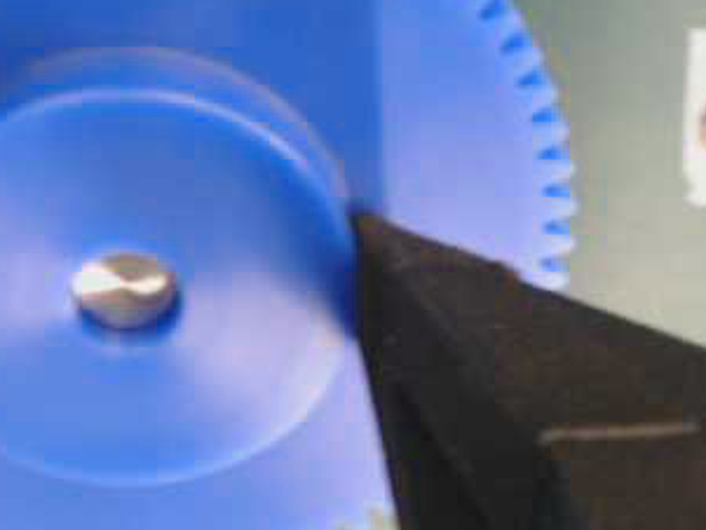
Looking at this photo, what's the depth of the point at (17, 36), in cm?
13.6
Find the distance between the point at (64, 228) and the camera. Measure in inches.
5.3
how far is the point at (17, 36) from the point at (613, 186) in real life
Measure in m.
0.148
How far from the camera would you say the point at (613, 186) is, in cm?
26.3
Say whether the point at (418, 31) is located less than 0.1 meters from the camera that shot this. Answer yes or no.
No
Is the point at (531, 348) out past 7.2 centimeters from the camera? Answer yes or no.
Yes
